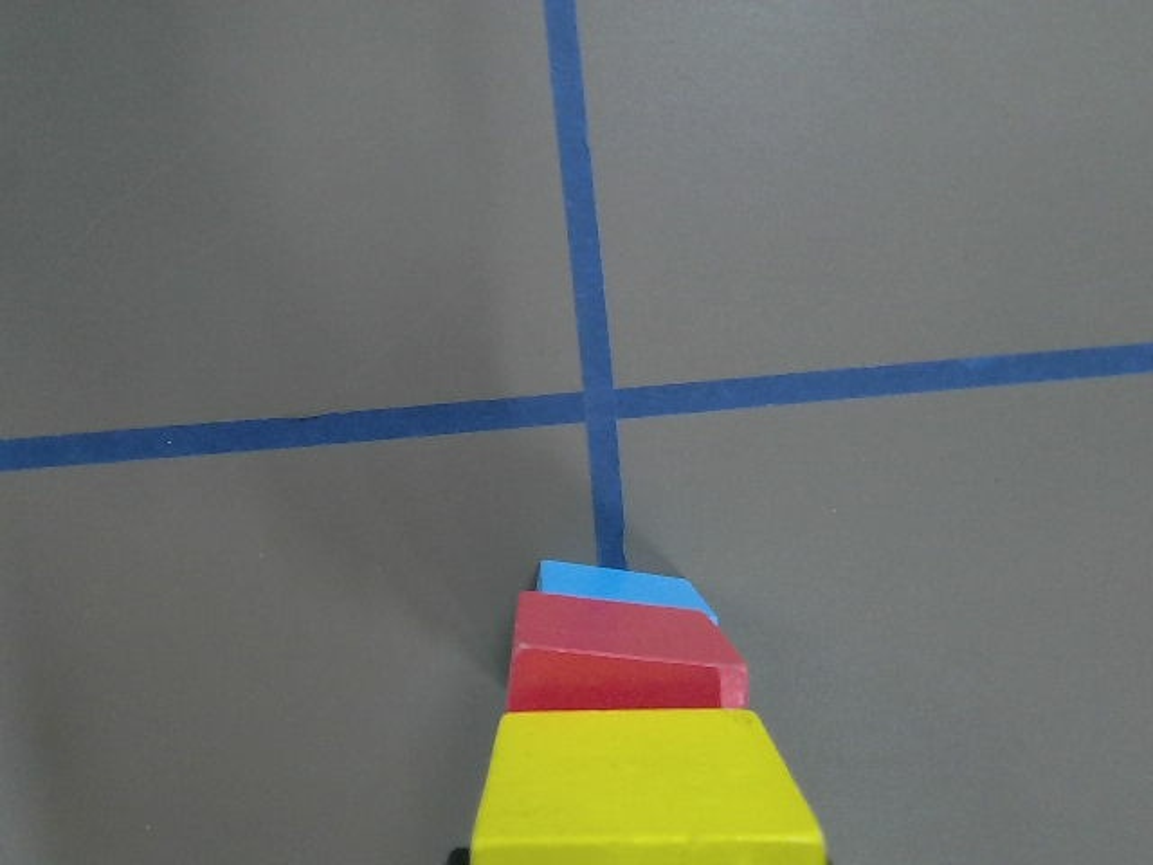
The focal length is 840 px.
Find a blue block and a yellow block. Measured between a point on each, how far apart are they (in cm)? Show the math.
Blue block: at (620, 586), depth ~ 25.1 cm
Yellow block: at (638, 786), depth ~ 14.3 cm
Offset across the image ~ 1.5 cm
Depth offset = 25.1 - 14.3 = 10.8 cm
Distance = sqrt(offset across the image**2 + depth offset**2) = sqrt(1.5**2 + 10.8**2) = 10.9 cm
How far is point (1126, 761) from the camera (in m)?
0.287
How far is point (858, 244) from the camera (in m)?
0.273
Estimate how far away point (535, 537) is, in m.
0.273
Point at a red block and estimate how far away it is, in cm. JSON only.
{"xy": [620, 653], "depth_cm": 19.3}
